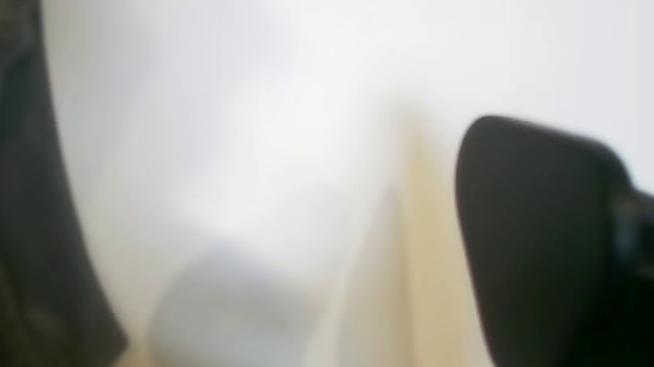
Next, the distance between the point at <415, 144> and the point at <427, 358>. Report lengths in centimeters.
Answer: Around 5.2 cm
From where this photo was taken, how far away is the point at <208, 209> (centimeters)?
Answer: Around 14.8 cm
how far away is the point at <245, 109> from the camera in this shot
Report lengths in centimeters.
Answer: Around 14.7 cm
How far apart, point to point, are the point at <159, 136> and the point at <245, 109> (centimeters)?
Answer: Around 2.0 cm
